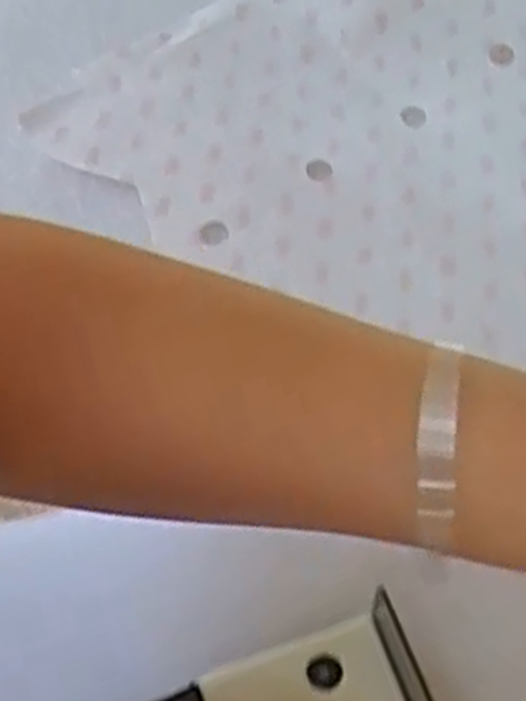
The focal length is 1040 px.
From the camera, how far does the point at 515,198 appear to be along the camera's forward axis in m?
0.436

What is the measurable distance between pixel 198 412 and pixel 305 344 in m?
0.032

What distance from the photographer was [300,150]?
450 millimetres

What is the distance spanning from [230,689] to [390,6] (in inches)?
12.37

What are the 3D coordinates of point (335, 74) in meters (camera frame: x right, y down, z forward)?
(0.034, -0.128, 0.474)

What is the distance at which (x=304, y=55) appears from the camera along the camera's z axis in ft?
1.568

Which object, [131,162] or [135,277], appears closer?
[135,277]

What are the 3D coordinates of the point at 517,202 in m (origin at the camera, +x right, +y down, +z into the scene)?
(0.108, -0.063, 0.435)

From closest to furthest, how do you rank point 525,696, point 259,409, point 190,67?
point 259,409 → point 525,696 → point 190,67

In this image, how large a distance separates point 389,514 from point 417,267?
0.200 m

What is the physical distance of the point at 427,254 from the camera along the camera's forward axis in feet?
1.400

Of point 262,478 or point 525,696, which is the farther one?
point 525,696

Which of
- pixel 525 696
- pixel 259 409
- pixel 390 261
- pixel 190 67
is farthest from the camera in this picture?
pixel 190 67

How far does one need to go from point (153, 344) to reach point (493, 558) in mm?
95

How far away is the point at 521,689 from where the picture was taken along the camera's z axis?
1.087 feet

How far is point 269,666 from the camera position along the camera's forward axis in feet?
1.095

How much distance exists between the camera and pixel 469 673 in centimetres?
33.5

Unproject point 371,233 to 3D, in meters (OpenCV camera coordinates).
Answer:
(0.045, -0.049, 0.429)

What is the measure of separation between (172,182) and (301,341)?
0.657 feet

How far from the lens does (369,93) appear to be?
1.534 feet

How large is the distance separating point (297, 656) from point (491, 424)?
0.132m

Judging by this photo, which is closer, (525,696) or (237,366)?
(237,366)

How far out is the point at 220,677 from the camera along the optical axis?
332mm
